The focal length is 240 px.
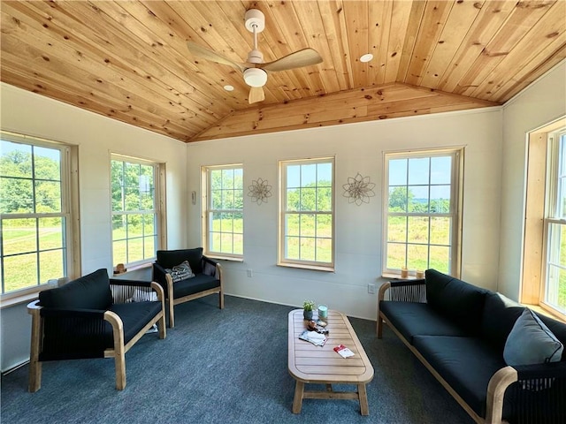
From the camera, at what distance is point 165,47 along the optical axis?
2148 millimetres

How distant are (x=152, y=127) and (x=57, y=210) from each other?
1.59 m

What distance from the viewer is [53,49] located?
6.46 feet

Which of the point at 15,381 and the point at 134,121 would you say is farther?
the point at 134,121

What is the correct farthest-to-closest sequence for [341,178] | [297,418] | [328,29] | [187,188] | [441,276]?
[187,188] > [341,178] > [441,276] > [328,29] > [297,418]

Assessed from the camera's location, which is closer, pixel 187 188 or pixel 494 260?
pixel 494 260

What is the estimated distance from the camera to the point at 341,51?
2.26 metres

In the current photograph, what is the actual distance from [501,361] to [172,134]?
4.51 metres

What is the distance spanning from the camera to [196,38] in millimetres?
2047

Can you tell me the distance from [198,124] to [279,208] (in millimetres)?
1838

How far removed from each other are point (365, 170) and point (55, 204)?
3.59 metres

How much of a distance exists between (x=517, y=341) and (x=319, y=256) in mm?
2156

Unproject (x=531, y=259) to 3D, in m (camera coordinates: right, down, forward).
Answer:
(2.33, 0.44, 2.25)

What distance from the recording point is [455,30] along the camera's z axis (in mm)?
1797

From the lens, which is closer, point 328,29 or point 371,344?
point 328,29

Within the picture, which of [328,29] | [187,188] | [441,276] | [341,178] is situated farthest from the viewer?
[187,188]

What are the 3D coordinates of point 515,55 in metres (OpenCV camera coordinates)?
(1.81, -1.22, 1.87)

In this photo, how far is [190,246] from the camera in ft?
13.7

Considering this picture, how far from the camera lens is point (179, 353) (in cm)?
236

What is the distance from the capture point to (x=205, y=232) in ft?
13.5

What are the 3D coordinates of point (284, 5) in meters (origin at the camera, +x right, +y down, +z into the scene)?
(0.01, -1.48, 1.71)

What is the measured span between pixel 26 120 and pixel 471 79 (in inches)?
169

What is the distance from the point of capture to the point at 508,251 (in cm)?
248
